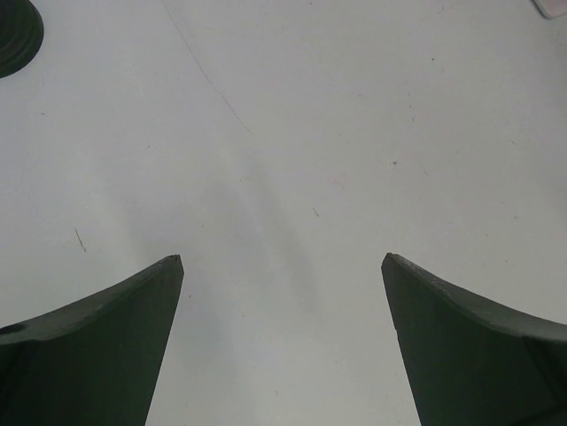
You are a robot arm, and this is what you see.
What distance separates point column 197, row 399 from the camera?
about 33 centimetres
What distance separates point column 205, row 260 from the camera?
about 35 centimetres
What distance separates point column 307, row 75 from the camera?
about 40 centimetres
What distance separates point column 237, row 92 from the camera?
about 39 centimetres
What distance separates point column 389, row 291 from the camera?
about 14 centimetres
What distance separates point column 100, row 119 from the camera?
about 37 centimetres
